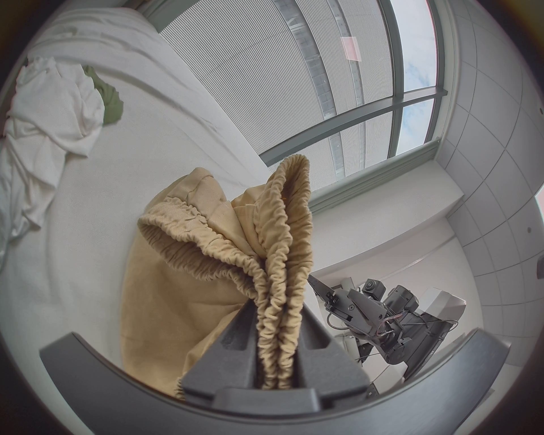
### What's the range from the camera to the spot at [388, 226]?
Depth: 1.60 meters.

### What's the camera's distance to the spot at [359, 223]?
Its depth is about 1.78 meters.

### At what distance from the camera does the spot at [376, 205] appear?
That's 1.75 meters.

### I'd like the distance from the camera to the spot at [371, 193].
The depth is 1.82 meters.

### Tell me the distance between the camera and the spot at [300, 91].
The spot at [300, 91] sits about 0.94 meters away.

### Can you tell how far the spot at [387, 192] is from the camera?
Its depth is about 1.73 meters.

